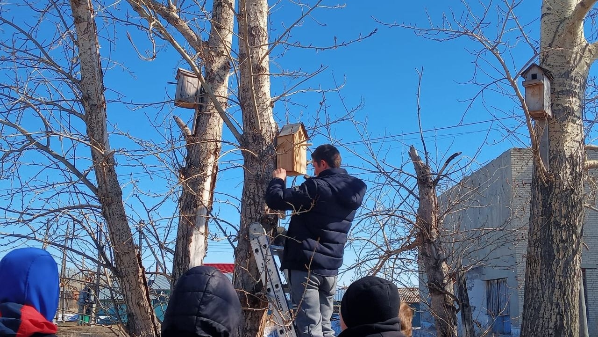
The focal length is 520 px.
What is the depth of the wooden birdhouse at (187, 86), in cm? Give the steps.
Opposite edges: (187, 70), (187, 108)
True size ≈ 36.7 cm
Size in the image = 108 − 70 = 38 px
Distance from the camera = focal length × true size / size in the image = 520 × 36.7 / 38 = 502.2 cm
